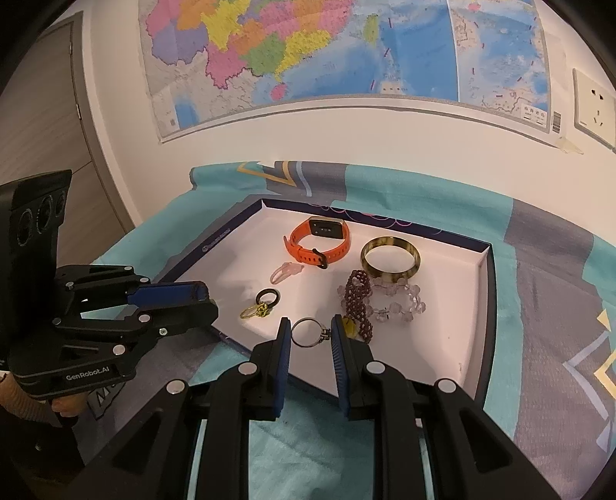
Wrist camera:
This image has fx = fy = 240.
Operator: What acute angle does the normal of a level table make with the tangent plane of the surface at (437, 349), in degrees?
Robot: about 90°
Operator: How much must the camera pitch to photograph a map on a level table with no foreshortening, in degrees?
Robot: about 52°
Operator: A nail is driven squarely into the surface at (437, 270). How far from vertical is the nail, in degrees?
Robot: about 0°
